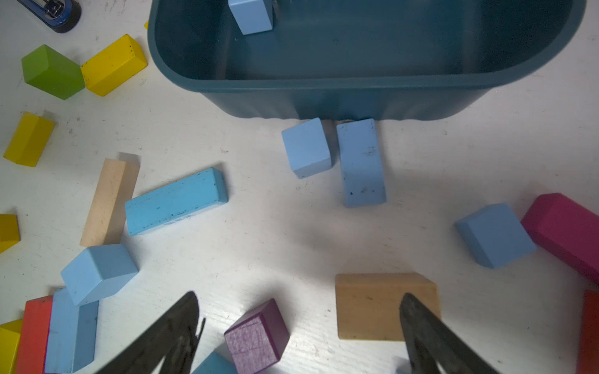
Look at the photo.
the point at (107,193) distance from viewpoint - 19 cm.
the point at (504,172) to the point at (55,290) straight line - 37 cm.
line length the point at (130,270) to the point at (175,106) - 14 cm.
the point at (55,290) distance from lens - 18 cm.
